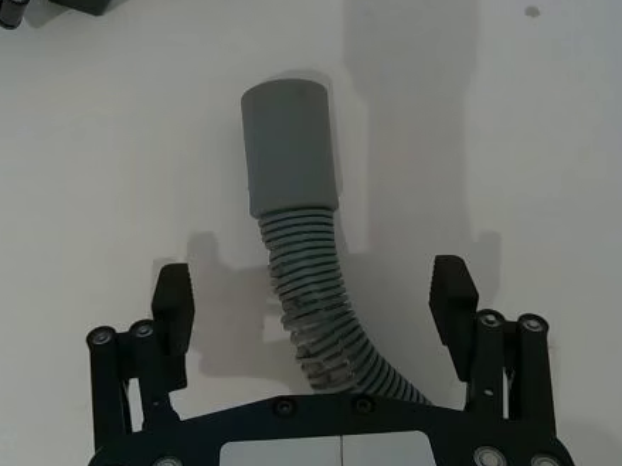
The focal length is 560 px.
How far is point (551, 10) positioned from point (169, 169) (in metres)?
0.128

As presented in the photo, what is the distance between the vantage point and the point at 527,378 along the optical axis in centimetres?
14.1

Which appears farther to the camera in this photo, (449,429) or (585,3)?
(585,3)

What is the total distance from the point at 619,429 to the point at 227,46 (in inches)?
6.31

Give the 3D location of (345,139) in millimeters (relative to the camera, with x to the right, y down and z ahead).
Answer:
(10, -28, 167)

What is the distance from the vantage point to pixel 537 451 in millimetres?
106

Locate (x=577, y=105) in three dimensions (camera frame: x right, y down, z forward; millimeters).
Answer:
(81, -39, 170)

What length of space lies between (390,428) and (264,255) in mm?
70

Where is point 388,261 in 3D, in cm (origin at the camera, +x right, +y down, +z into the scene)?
(2.3, 0.8, 16.5)

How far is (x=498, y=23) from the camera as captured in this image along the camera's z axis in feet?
0.563

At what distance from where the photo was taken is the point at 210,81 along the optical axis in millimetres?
168

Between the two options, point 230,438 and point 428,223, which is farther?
point 428,223

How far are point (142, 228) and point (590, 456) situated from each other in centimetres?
14.4

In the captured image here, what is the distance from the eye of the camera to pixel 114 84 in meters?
0.168

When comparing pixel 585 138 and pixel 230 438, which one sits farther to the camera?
pixel 585 138

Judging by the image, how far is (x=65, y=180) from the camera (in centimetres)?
16.6

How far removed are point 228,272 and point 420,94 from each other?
79 mm

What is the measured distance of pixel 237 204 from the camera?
0.165m

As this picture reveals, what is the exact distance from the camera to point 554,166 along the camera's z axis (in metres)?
0.167

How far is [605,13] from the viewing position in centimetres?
17.3
